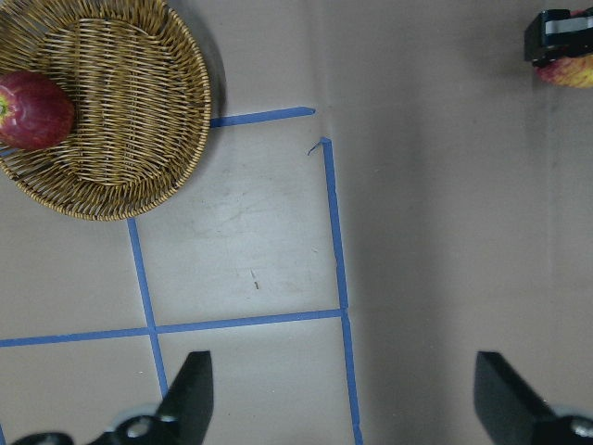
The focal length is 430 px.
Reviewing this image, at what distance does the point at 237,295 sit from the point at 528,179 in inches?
13.76

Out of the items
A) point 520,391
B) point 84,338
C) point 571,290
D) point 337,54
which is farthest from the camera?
point 84,338

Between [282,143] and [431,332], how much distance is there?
278 mm

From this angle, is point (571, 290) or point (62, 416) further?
point (62, 416)

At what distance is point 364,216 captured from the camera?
47.9 cm

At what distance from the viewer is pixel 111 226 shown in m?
0.494

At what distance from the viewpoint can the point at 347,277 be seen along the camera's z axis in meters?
0.493

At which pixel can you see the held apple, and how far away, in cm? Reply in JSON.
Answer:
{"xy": [567, 73], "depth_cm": 38.9}

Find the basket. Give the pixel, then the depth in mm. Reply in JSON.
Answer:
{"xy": [147, 120], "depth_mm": 462}

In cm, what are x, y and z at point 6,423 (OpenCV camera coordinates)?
(-38.1, 26.0, 54.9)

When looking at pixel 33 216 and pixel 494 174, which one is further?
pixel 33 216

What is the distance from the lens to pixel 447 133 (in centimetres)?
46.0

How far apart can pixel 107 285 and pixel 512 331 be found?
0.477 meters

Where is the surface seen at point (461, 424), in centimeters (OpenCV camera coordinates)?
(19.6, 24.6, 52.0)

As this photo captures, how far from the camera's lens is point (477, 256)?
1.581 ft

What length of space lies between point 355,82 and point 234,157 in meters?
0.153

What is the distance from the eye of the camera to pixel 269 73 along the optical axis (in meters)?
0.456

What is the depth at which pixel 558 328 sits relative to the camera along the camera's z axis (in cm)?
49.3

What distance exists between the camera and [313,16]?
444mm
